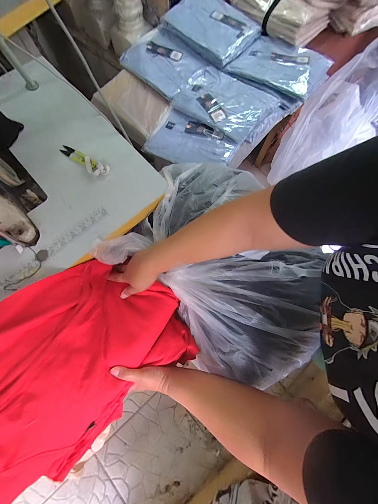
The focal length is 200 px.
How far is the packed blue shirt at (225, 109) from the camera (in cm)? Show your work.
Edge pixels: (183, 83), (259, 124)
Real size ≈ 26.6 cm
Apparent size = √((259 - 183)² + (124 - 83)²) = 86 px
Depth = focal length · real size / apparent size = 200 · 26.6 / 86 = 61.9 cm
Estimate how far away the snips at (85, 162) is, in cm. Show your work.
Edge pixels: (59, 150), (107, 174)
Real size ≈ 12.2 cm
Apparent size = √((107 - 59)² + (174 - 150)²) = 54 px
Depth = focal length · real size / apparent size = 200 · 12.2 / 54 = 45.2 cm
